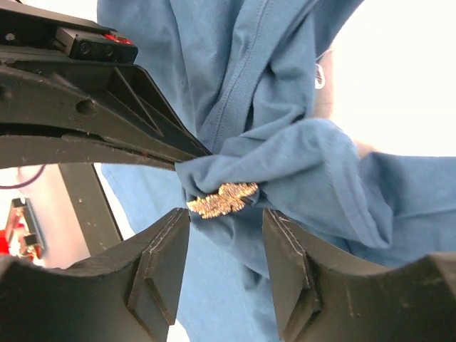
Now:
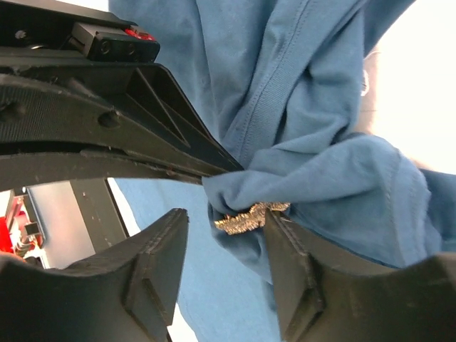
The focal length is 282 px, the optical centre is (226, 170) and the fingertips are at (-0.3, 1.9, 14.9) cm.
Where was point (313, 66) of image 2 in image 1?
[274, 63]
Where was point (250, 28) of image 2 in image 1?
[219, 33]
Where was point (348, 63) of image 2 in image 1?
[301, 59]
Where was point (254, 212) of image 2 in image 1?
[223, 194]
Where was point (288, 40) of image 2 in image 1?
[252, 42]
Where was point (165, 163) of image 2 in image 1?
[140, 149]
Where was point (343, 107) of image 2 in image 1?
[300, 98]
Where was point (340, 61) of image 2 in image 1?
[295, 57]
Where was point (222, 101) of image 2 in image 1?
[198, 99]
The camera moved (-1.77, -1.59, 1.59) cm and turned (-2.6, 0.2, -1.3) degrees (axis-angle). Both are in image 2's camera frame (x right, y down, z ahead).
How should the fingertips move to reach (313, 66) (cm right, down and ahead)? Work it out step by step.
Same point in image 1: (274, 63)
Lens distortion: small
Corrected for the turn = (274, 63) rotated by (2.6, -0.2, 1.3) degrees = (276, 49)
Parallax in x = 276 − 313 = -37 px
Pixels from centre = 276 − 226 = 50 px
Depth = (focal length × move right − pixels from centre × move ahead) ÷ parallax = (282 × (-1.77) − 50 × 1.59) ÷ (-37) = (-499.14 − 79.5) ÷ (-37) = -578.64 ÷ (-37) = 15.6 cm
Right of the camera = (x − centre x) × depth ÷ focal length = (313 − 226) × 15.6 ÷ 282 = 4.8 cm
Down from the camera = (y − centre y) × depth ÷ focal length = (66 − 170) × 15.6 ÷ 282 = -5.8 cm
Offset = (right, down, depth) − fingertips = (4.8, -5.8, 15.6) − (-0.3, 1.9, 14.9) = (5.1, -7.7, 0.7) cm
Between the fingers? no
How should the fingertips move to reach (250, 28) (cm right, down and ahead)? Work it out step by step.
Same point in image 1: (219, 33)
Lens distortion: small
Corrected for the turn = (219, 33) rotated by (2.6, -0.2, 1.3) degrees = (221, 17)
Parallax in x = 221 − 250 = -29 px
Pixels from centre = 221 − 226 = -5 px
Depth = (focal length × move right − pixels from centre × move ahead) ÷ parallax = (282 × (-1.77) − (-5) × 1.59) ÷ (-29) = (-499.14 − (-7.95)) ÷ (-29) = -491.19 ÷ (-29) = 16.9 cm
Right of the camera = (x − centre x) × depth ÷ focal length = (250 − 226) × 16.9 ÷ 282 = 1.4 cm
Down from the camera = (y − centre y) × depth ÷ focal length = (28 − 170) × 16.9 ÷ 282 = -8.5 cm
Offset = (right, down, depth) − fingertips = (1.4, -8.5, 16.9) − (-0.3, 1.9, 14.9) = (1.7, -10.4, 2.0) cm
Between the fingers? no
